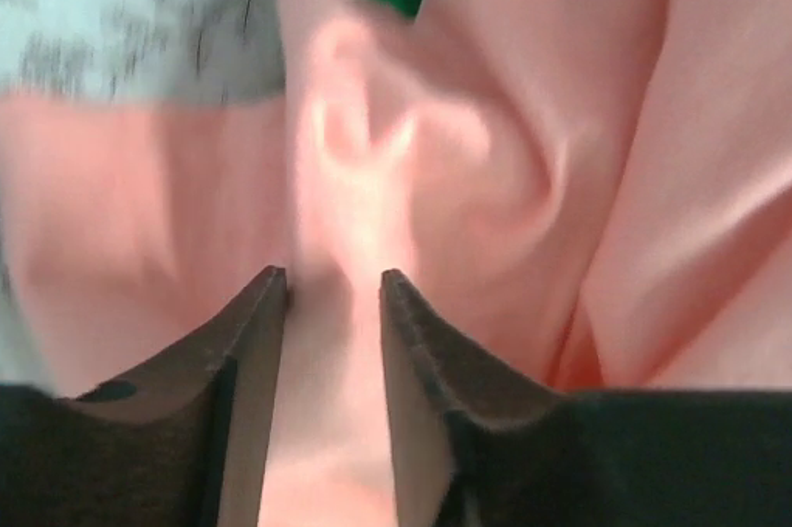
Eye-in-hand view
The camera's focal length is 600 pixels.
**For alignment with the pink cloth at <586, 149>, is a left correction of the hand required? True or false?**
false

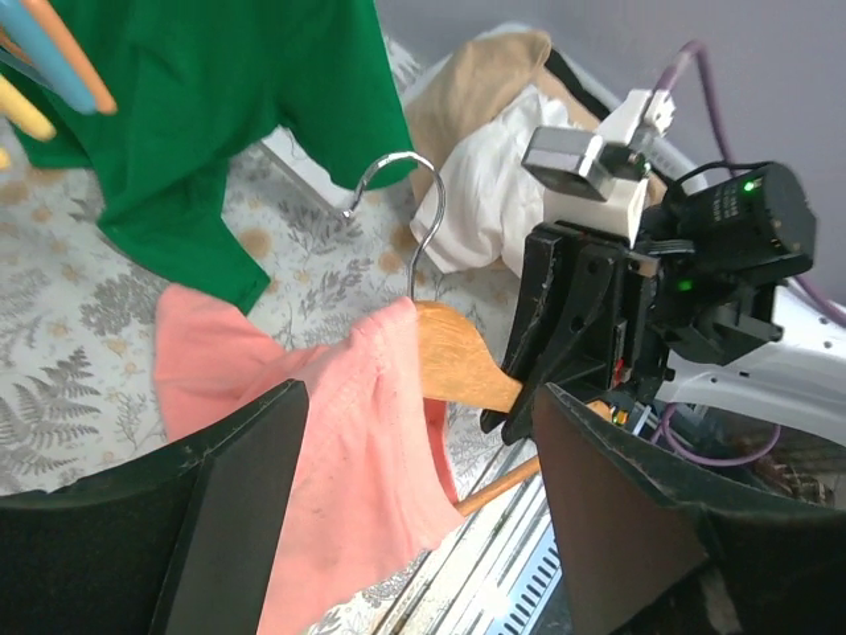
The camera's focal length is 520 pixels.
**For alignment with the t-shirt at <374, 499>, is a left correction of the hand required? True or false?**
true

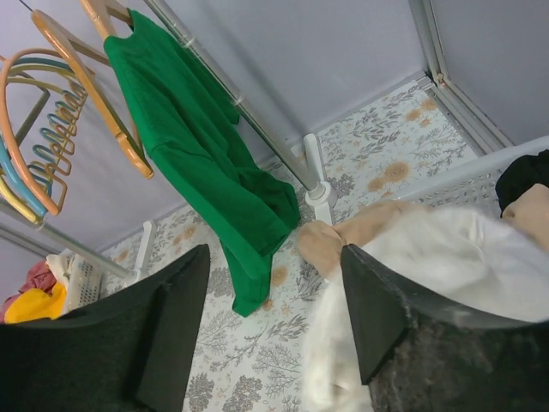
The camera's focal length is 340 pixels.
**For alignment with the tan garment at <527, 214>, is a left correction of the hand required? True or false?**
false

